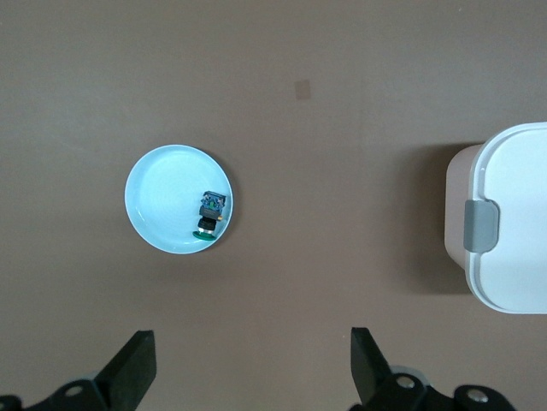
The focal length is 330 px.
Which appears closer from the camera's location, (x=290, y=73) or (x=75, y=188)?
(x=290, y=73)

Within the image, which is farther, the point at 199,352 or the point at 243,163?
the point at 199,352

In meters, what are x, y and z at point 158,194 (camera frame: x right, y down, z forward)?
(-0.203, -0.025, 0.571)

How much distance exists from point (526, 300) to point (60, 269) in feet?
2.420

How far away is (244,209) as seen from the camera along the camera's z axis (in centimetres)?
57.0

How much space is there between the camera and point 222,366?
62.1 centimetres

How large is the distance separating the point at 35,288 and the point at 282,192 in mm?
500

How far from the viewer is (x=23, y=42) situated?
545mm

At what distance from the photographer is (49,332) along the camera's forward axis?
0.630 metres

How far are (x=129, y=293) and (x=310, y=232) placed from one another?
1.152 feet

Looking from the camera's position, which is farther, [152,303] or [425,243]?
[152,303]

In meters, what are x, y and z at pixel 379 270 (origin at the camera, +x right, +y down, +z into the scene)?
(0.180, 0.106, 0.574)

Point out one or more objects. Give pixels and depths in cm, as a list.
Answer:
- grey clip [481,227]: 39.7 cm
- blue plate [158,192]: 57.1 cm

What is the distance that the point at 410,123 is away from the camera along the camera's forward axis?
1.745 ft

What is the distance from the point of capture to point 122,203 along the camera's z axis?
58.1 cm

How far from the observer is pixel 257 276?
58.9cm

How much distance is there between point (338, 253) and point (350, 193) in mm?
106

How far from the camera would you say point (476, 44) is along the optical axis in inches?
19.99
